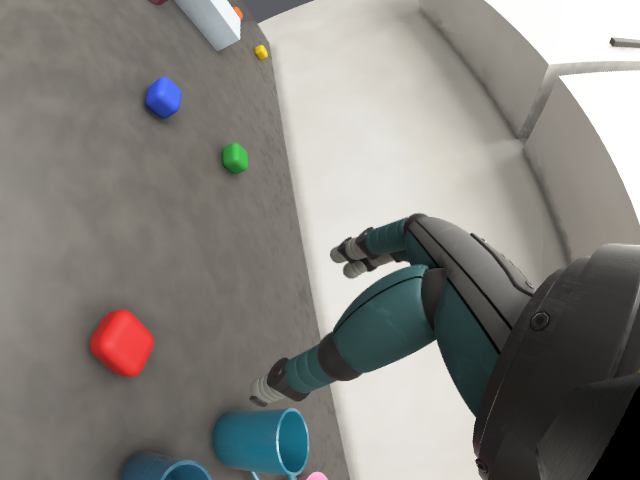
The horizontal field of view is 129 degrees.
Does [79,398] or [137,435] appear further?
[137,435]

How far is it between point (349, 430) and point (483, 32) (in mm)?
1271

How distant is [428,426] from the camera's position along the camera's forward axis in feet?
2.03

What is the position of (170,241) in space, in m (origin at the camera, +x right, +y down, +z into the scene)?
(-0.190, 0.002, 0.325)

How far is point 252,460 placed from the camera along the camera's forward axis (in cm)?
24.5

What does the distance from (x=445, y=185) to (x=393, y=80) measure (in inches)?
18.46

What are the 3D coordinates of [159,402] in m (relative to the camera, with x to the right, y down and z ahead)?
(-0.167, 0.169, 0.228)

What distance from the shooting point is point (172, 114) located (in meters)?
0.34

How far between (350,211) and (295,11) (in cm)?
130.4

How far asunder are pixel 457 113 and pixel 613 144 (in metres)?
0.55

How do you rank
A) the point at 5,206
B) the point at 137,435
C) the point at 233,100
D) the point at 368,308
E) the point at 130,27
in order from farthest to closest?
the point at 233,100, the point at 130,27, the point at 137,435, the point at 5,206, the point at 368,308

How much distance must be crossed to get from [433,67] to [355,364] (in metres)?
1.14

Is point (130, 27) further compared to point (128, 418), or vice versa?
point (130, 27)

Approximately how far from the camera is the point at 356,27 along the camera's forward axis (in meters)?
1.06

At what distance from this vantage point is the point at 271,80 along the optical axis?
40.12 inches

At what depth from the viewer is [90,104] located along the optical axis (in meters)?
0.22

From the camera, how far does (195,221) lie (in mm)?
387

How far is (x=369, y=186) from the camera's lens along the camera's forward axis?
0.85 metres

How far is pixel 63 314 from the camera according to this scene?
0.533ft

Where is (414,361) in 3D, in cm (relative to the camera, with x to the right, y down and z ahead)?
(25.3, 32.5, 68.2)

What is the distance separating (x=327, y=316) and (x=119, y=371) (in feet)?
2.12

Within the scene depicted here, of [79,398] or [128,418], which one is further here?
[128,418]

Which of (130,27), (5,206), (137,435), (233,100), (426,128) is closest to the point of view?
(5,206)
